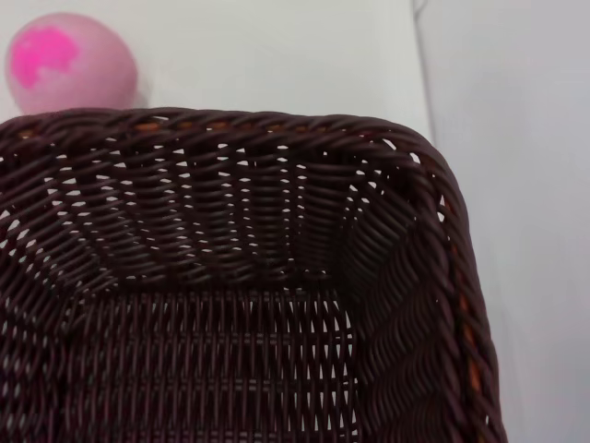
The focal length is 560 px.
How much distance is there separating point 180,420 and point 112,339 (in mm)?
62

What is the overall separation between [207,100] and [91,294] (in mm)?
153

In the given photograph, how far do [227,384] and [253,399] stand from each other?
0.017 metres

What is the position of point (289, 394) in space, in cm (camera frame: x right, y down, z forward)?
(-0.6, 9.8, 32.0)

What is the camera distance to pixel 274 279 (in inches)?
13.61

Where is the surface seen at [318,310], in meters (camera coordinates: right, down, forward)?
(0.011, 0.054, 0.344)

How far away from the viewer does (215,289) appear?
345mm

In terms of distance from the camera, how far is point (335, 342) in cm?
33.4

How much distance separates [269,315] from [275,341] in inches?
0.67

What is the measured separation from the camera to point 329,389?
322 mm

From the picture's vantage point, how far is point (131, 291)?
0.340m

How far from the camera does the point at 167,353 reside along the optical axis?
324 mm

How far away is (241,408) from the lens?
31.4 cm

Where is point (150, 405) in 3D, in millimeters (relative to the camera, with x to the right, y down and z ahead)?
(-83, 101, 310)

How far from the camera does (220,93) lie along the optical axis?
39.8cm

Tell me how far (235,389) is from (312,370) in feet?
0.150

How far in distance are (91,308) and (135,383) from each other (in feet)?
0.173

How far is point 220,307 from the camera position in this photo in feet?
1.115
